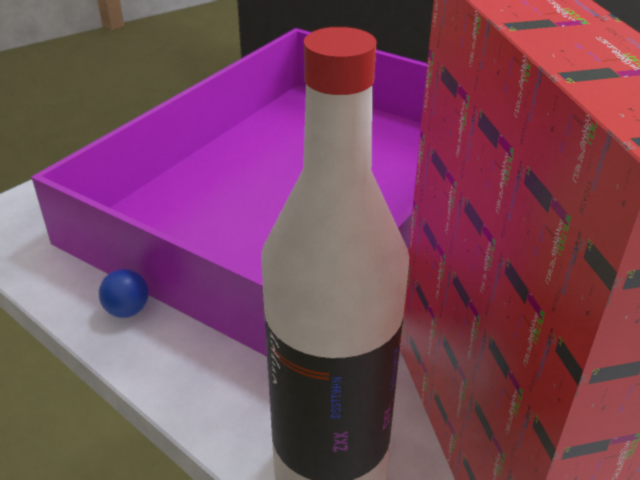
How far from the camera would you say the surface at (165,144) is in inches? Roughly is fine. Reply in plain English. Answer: 30 inches.
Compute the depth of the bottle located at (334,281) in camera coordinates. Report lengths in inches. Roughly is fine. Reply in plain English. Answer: It's 13 inches away.
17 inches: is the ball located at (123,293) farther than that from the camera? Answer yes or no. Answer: yes
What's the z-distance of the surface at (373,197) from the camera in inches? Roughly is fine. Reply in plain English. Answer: Its depth is about 13 inches.
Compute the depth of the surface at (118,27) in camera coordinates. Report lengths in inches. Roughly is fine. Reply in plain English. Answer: Roughly 113 inches.
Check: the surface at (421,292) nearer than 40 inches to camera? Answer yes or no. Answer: yes
